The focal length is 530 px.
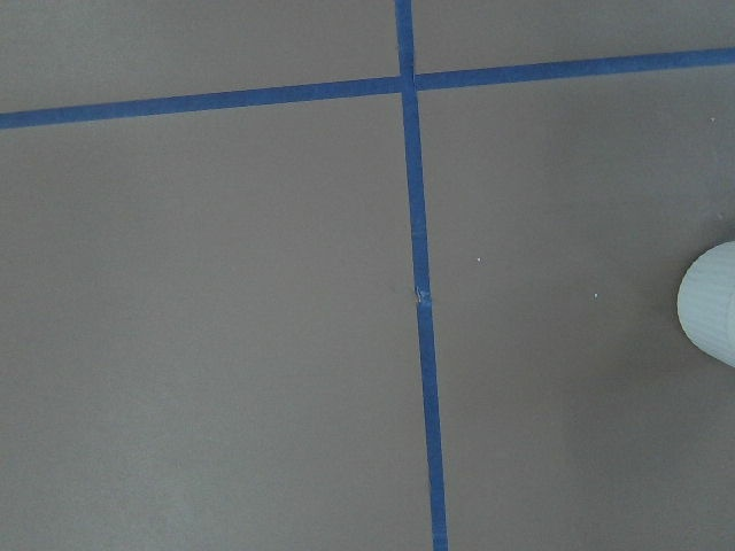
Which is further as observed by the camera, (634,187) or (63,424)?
(63,424)

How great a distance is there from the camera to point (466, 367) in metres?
0.350

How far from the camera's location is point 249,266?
347 millimetres

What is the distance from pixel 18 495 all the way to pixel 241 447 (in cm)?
16.4

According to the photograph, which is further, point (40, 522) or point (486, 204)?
point (40, 522)

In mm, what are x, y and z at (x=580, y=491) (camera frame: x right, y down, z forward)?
(143, 143, 358)

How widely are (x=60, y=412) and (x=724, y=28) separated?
49.1 cm

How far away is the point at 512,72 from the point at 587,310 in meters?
0.157

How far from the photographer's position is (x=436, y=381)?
35.3cm

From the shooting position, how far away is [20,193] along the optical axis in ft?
1.136

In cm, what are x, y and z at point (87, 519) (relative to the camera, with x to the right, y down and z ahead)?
(-19.6, 16.9, 37.2)

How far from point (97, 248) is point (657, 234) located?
36.0cm

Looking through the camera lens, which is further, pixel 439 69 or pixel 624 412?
pixel 624 412

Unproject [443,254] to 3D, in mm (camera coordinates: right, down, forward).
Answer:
(49, -16, 342)

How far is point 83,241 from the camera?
34.9 cm

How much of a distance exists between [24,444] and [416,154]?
0.330 meters

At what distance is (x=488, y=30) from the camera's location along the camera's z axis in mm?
325

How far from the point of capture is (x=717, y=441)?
0.351m

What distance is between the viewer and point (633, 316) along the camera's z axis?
34.3 cm

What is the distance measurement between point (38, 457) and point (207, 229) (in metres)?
0.200

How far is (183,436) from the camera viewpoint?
0.361m

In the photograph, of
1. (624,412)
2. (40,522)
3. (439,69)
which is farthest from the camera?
(40,522)

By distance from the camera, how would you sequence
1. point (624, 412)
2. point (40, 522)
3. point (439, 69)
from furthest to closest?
point (40, 522), point (624, 412), point (439, 69)
